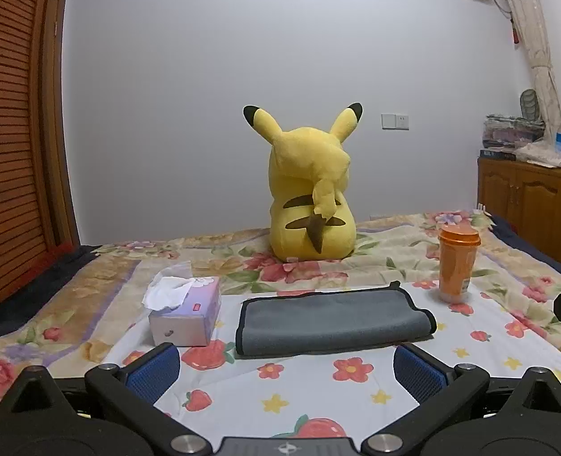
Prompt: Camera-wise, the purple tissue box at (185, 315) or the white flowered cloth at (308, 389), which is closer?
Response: The white flowered cloth

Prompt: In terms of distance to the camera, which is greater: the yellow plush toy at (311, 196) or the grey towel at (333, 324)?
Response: The yellow plush toy

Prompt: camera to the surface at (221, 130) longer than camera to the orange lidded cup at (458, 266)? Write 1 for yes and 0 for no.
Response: 1

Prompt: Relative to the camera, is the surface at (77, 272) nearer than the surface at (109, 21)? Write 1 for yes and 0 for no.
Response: 1

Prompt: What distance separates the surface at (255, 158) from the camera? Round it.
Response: About 177 cm

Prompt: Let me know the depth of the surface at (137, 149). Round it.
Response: About 171 cm

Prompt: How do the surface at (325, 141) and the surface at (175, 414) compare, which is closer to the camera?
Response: The surface at (175, 414)

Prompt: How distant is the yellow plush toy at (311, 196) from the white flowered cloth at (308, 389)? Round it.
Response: About 55 cm

